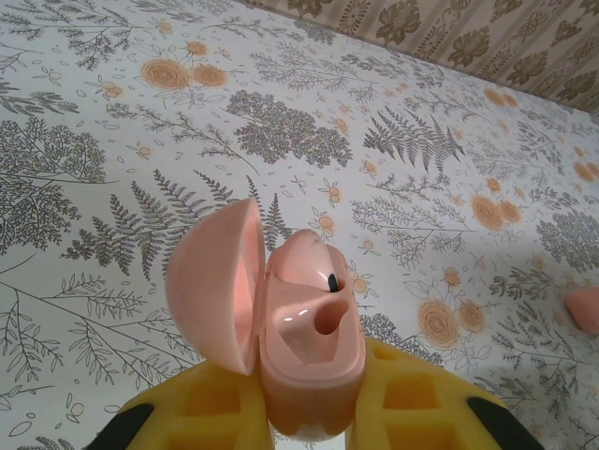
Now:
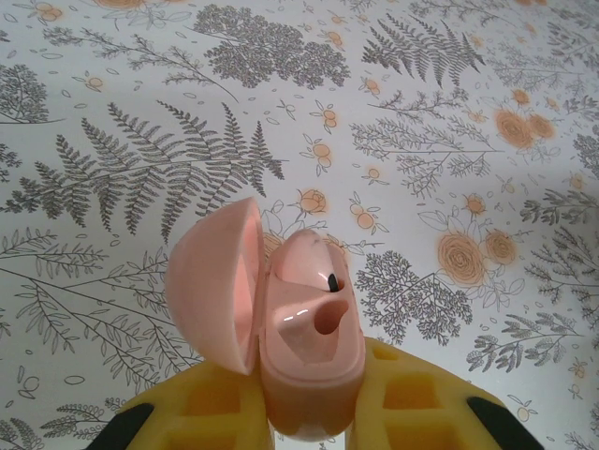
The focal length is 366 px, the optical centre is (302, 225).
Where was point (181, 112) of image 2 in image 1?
[212, 181]
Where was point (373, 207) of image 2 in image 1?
[367, 274]
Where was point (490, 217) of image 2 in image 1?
[464, 289]
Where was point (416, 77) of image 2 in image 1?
[407, 162]
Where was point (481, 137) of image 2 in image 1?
[459, 218]
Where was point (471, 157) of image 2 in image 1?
[450, 235]
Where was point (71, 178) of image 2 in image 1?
[120, 232]
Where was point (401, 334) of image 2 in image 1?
hidden
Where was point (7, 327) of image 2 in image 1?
[61, 358]
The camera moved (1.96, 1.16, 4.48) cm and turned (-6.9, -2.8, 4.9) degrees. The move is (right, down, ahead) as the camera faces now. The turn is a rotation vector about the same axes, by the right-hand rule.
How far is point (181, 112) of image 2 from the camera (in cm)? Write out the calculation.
In image 1: (212, 181)
Lens distortion: small
With the camera's turn undone = (212, 181) rotated by (6.9, 2.8, -4.9) degrees = (224, 143)
Disparity in x = 224 - 181 = 43 px
Pixels from centre = 224 - 302 = -78 px
Depth = (focal length * move right - pixels from centre * move ahead) / disparity = (366 * 1.96 - (-78) * 4.48) / 43 = (717.36 - (-349.44)) / 43 = 1066.8 / 43 = 24.8 cm
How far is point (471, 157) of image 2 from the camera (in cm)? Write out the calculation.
In image 1: (450, 235)
Lens distortion: small
With the camera's turn undone = (450, 235) rotated by (6.9, 2.8, -4.9) degrees = (471, 177)
Disparity in y = 177 - 157 = 20 px
Pixels from centre = 177 - 225 = -48 px
Depth = (focal length * move down - pixels from centre * move ahead) / disparity = (366 * 1.16 - (-48) * 4.48) / 20 = (424.56 - (-215.04)) / 20 = 639.6 / 20 = 32.0 cm
